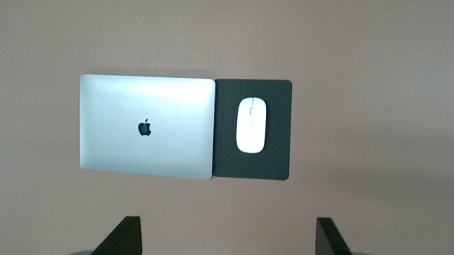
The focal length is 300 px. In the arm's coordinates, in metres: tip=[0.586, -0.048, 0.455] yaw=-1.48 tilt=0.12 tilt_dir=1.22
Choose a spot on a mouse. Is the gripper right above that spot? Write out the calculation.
Mouse: at (252, 109)
Where the gripper would land: (266, 141)
Offset right in the picture ≈ -0.027 m
Offset up in the picture ≈ 0.068 m
Picture right, in the arm's axes = (cos(yaw), sin(yaw)) = (cos(-1.48), sin(-1.48)) = (0.091, -0.996)
Picture up, in the arm's axes = (-sin(yaw), cos(yaw)) = (0.996, 0.091)
Move = offset right × picture right + offset up × picture up = -0.027 × (0.091, -0.996) + 0.068 × (0.996, 0.091) = (0.065, 0.033) m
New position = tip + move = (0.586, -0.048) + (0.065, 0.033) = (0.651, -0.015) m
Distance to move = √(0.065² + 0.033²) = 0.073 m
Lined up (within 0.02 m)? 0.073 ≥ 0.02, so no
